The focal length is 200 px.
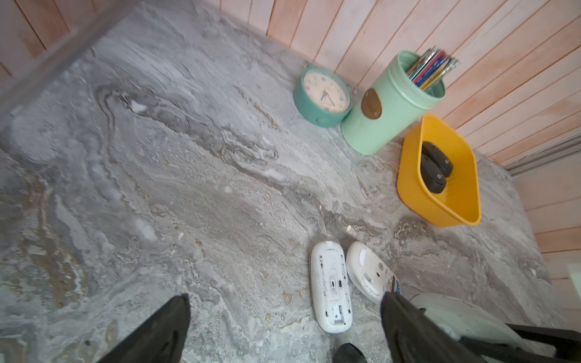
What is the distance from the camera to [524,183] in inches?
24.89

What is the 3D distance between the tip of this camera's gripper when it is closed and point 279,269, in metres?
0.202

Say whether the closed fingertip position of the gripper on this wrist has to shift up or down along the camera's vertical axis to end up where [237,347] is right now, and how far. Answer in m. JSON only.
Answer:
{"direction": "down", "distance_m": 0.127}

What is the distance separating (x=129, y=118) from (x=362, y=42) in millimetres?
505

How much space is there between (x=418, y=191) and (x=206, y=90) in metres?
0.421

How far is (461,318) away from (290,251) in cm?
20.3

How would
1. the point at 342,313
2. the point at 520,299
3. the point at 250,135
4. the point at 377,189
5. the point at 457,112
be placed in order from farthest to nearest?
the point at 457,112, the point at 520,299, the point at 377,189, the point at 250,135, the point at 342,313

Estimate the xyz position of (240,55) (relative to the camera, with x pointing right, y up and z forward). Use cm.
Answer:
(-9.3, 25.1, 42.0)

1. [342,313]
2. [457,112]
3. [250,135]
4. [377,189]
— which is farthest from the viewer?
[457,112]

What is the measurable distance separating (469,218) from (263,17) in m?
0.603

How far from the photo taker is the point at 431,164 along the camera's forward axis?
0.462 meters

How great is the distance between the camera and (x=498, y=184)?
23.51 inches

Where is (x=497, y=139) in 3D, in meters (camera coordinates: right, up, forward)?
(0.643, 0.132, 0.617)

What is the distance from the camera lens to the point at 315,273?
282 millimetres

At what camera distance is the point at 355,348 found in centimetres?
24.5

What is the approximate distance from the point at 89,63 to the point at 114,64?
0.031m

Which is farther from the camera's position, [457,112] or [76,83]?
[457,112]

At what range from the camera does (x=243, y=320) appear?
0.819 feet

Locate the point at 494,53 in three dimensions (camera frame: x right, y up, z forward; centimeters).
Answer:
(46.6, 27.5, 45.2)

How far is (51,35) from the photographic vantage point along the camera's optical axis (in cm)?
33.1

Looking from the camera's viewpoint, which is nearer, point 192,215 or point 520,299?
point 192,215

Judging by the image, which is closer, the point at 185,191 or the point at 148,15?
the point at 185,191

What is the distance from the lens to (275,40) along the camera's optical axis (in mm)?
480

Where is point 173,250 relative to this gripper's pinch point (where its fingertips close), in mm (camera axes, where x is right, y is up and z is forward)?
(-138, -25, 157)

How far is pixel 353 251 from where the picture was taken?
301mm

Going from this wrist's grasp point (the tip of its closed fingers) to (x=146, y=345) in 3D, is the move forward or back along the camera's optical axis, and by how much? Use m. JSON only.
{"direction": "back", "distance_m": 0.027}

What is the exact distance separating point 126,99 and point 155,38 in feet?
0.452
